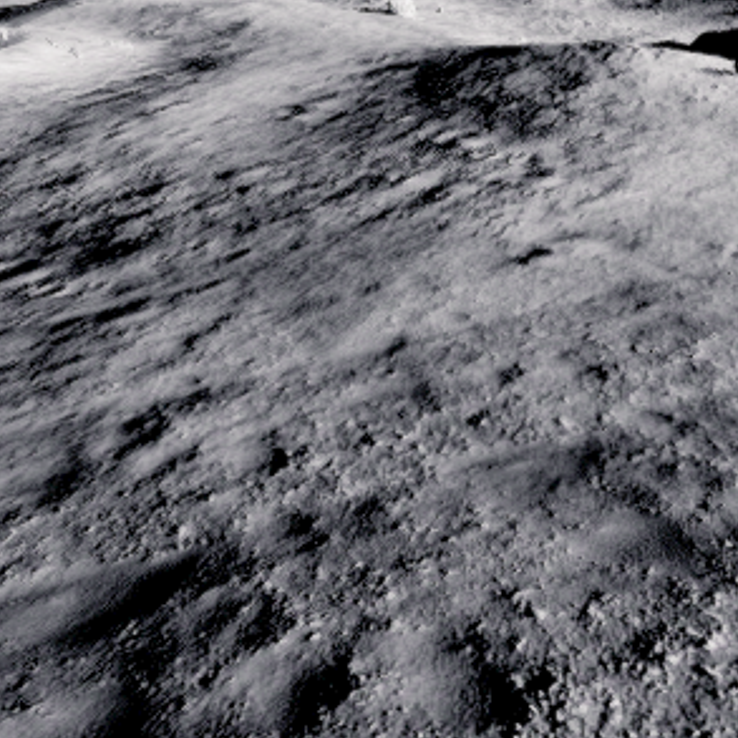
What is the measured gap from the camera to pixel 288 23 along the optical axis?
5438 centimetres

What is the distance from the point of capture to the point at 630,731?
4.29 meters

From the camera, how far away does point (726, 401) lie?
8.85 meters

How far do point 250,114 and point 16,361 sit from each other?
20.2 meters

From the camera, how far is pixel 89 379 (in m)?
11.0

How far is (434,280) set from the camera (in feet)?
44.6

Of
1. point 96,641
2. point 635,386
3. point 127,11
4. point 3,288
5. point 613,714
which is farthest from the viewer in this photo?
point 127,11

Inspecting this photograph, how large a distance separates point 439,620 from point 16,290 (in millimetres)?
13089

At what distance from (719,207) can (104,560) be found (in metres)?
14.4

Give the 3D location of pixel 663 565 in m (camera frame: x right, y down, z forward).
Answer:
(2.13, 1.40, 5.85)

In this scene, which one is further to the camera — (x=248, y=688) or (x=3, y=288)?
(x=3, y=288)

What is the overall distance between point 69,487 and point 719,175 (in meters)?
16.2

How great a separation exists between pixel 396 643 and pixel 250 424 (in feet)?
14.4

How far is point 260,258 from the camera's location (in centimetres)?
1624

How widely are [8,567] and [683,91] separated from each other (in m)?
25.2

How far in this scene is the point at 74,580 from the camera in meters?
6.55

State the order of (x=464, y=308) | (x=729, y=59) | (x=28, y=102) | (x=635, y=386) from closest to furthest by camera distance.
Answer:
(x=635, y=386), (x=464, y=308), (x=729, y=59), (x=28, y=102)

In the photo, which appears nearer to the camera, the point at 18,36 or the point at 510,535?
the point at 510,535

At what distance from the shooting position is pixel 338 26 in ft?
175

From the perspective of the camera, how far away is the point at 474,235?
15.8 meters

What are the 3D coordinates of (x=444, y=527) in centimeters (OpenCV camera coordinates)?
(63, 130, 672)

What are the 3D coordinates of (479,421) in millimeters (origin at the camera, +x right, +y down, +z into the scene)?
(1221, 556, 8821)

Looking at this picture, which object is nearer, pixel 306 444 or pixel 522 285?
pixel 306 444
